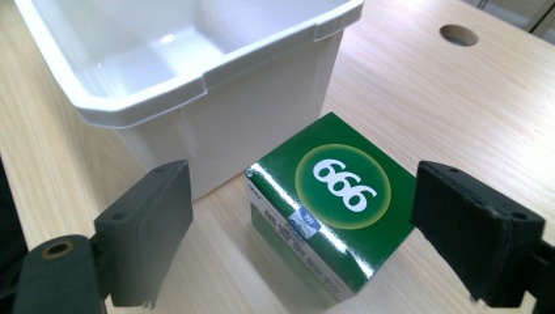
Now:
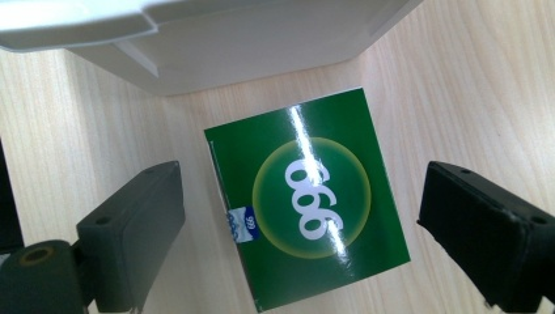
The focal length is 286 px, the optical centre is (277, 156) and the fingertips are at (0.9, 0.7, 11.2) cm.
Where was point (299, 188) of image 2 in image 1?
[330, 179]
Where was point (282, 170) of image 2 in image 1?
[311, 173]
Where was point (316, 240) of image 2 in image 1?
[362, 210]
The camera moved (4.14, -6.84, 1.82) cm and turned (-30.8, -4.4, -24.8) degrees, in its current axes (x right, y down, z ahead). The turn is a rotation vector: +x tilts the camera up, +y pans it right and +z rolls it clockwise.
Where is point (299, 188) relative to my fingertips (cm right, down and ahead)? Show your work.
Same point in image 1: (330, 179)
Lens distortion: small
Without the rotation = (330, 179) rotated by (30.8, 4.4, 24.8) degrees = (378, 49)
Parallax in y = 49 - 188 = -139 px
Pixels from centre = 49 - 156 = -107 px
Depth = (focal length × move down - pixels from centre × move ahead) / parallax = (286 × (-6.84) - (-107) × 1.82) / (-139) = (-1956.24 - (-194.74)) / (-139) = -1761.5 / (-139) = 12.7 cm
Right of the camera = (x - centre x) × depth / focal length = (299 - 277) × 12.7 / 286 = 1.0 cm
Down from the camera = (y - centre y) × depth / focal length = (188 - 156) × 12.7 / 286 = 1.4 cm
Offset = (right, down, depth) - fingertips = (1.0, 1.4, 12.7) - (0.9, 0.7, 11.2) = (0.1, 0.7, 1.5) cm
Between the fingers? maybe
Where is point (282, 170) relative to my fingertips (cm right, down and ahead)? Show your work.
Same point in image 1: (311, 173)
Lens distortion: small
Without the rotation = (311, 173) rotated by (30.8, 4.4, 24.8) degrees = (363, 33)
Parallax in y = 33 - 170 = -137 px
Pixels from centre = 33 - 156 = -123 px
Depth = (focal length × move down - pixels from centre × move ahead) / parallax = (286 × (-6.84) - (-123) × 1.82) / (-137) = (-1956.24 - (-223.86)) / (-137) = -1732.38 / (-137) = 12.6 cm
Right of the camera = (x - centre x) × depth / focal length = (282 - 277) × 12.6 / 286 = 0.2 cm
Down from the camera = (y - centre y) × depth / focal length = (170 - 156) × 12.6 / 286 = 0.6 cm
Offset = (right, down, depth) - fingertips = (0.2, 0.6, 12.6) - (0.9, 0.7, 11.2) = (-0.7, -0.1, 1.4) cm
Between the fingers? maybe
